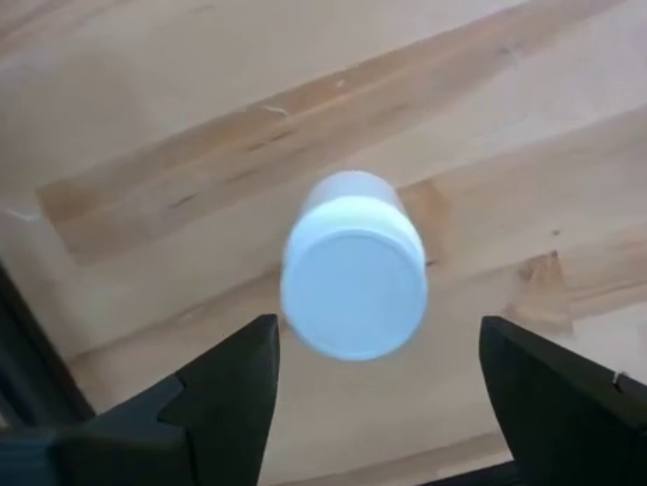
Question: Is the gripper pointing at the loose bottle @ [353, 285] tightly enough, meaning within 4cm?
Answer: Yep

